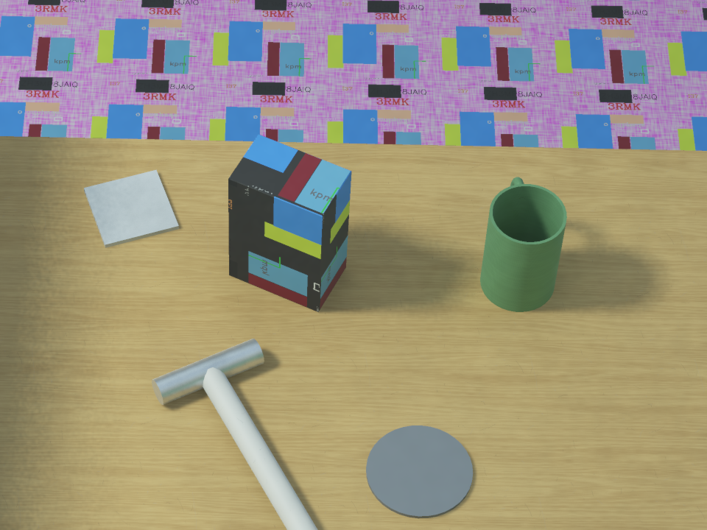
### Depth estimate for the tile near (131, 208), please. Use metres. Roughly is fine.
2.4 m

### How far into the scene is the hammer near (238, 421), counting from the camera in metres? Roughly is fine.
2.2 m

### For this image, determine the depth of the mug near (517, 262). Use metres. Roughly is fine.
2.3 m

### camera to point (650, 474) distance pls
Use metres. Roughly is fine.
2.2 m

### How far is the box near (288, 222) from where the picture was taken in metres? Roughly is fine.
2.2 m

